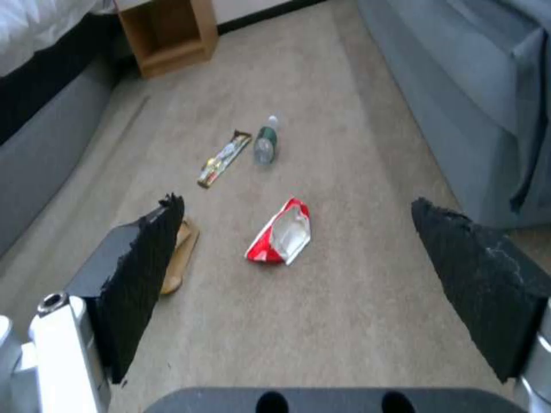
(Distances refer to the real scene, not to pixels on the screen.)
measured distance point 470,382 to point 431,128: 42.4 centimeters
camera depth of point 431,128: 64.7 centimeters
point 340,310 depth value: 49.7 centimeters
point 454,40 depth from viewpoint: 47.7 centimeters
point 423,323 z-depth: 44.9 centimeters
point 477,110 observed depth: 44.4 centimeters
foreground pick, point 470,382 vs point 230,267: point 470,382
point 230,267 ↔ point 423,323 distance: 38.1 centimeters
